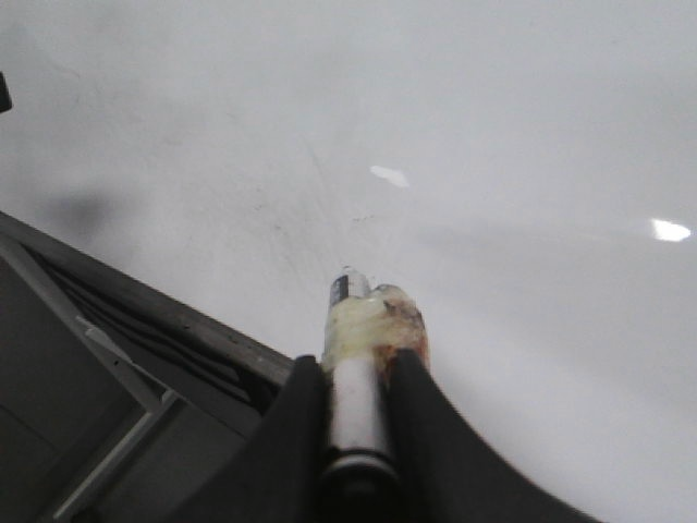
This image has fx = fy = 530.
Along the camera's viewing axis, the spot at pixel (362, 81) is 289 mm out.
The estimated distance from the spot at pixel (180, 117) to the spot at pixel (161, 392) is 1101 mm.
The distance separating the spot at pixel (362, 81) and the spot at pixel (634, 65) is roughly 132 mm.
